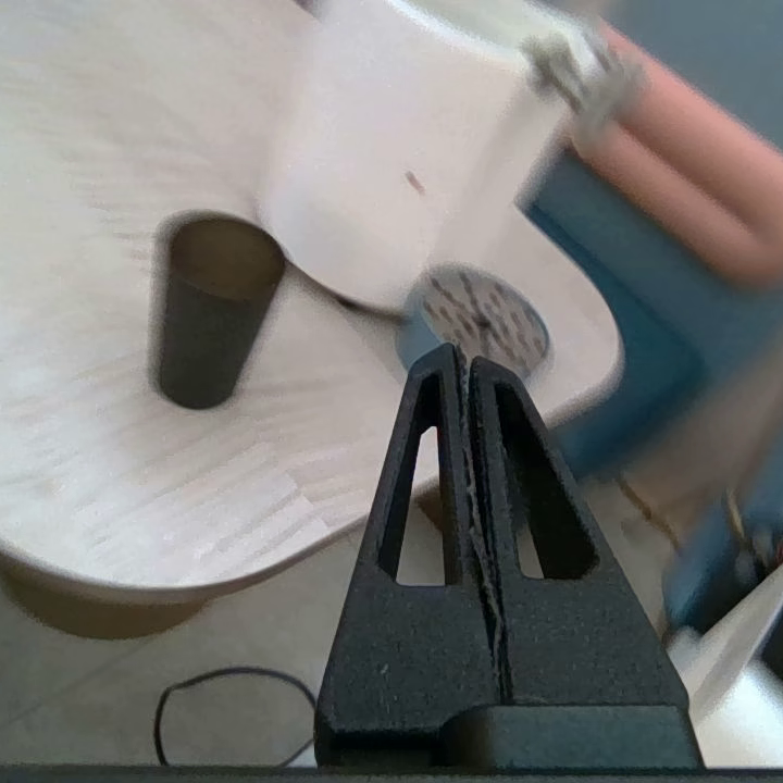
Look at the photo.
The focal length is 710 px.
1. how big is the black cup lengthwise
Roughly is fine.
13 centimeters.
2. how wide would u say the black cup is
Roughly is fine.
7 centimeters.
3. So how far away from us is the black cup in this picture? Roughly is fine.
44 centimeters.
